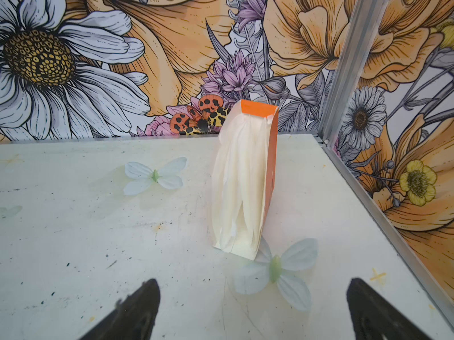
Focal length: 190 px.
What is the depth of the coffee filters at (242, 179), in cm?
22.1
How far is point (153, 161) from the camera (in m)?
0.35
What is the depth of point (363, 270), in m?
0.23
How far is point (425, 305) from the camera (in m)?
0.21
